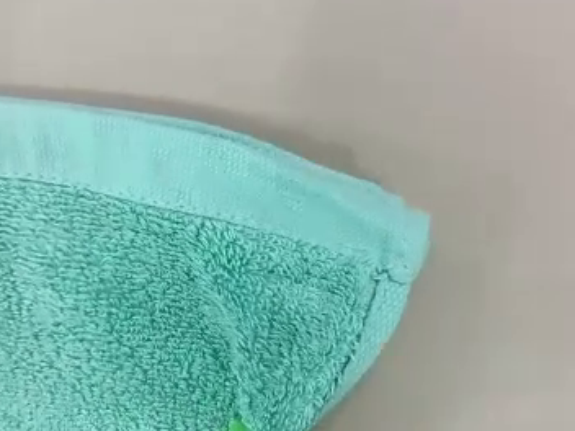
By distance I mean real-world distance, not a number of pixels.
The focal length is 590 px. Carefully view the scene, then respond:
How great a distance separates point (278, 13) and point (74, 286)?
0.082 m

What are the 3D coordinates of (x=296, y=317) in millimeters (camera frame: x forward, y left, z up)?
(133, -2, -23)

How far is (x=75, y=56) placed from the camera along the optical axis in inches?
5.50

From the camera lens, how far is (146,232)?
0.130 metres

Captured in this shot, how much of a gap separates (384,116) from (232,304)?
61mm

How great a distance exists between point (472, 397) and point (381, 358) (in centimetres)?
3.4

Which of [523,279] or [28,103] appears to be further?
[523,279]

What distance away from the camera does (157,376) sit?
0.444ft

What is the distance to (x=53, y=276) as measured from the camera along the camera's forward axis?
0.131 metres

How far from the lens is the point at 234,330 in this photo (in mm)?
132

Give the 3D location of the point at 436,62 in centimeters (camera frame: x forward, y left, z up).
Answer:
(14.6, -3.8, 4.0)

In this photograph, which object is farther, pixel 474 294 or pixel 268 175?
pixel 474 294

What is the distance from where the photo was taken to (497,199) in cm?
15.6

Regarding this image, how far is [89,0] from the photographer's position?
0.450ft

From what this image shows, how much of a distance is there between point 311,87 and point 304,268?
0.046 meters

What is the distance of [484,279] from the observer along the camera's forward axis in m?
0.161

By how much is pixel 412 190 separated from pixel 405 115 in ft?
0.065

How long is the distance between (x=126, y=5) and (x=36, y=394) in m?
0.100

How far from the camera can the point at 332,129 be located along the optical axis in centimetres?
14.8

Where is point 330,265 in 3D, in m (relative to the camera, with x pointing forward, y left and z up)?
(0.133, -0.010, -0.011)
